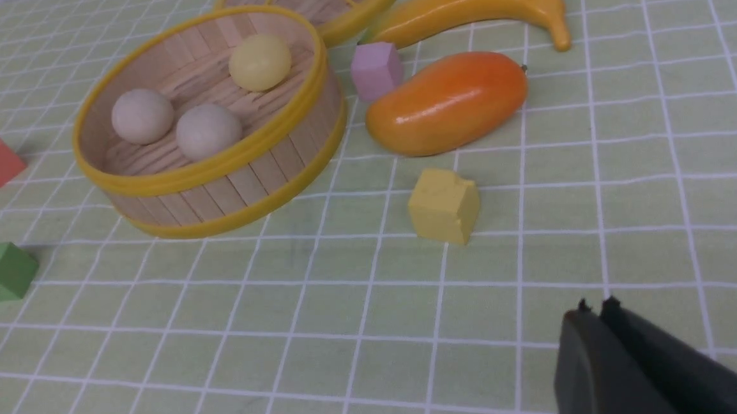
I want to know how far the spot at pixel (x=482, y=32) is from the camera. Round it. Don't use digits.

Fifty-three centimetres

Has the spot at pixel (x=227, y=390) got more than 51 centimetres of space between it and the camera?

No

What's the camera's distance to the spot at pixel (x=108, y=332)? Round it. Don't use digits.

Forty-three centimetres

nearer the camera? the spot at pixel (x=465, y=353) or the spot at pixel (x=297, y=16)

The spot at pixel (x=465, y=353)

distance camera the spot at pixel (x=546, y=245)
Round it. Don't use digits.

Thirty-seven centimetres

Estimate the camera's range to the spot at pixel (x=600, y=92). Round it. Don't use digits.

Forty-four centimetres

